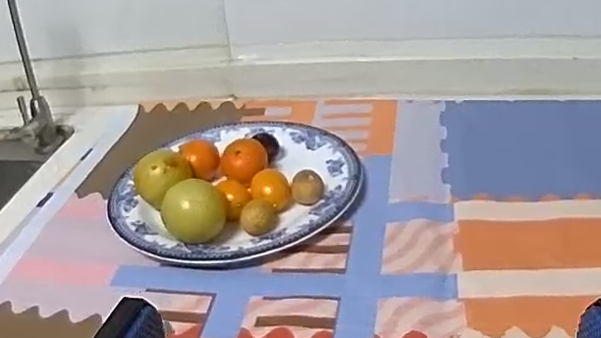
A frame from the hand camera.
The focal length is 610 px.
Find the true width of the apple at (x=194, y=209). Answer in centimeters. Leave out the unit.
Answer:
5
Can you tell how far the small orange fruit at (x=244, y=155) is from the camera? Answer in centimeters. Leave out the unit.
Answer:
50
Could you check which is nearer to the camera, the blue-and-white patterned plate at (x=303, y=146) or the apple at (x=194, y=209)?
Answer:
apple
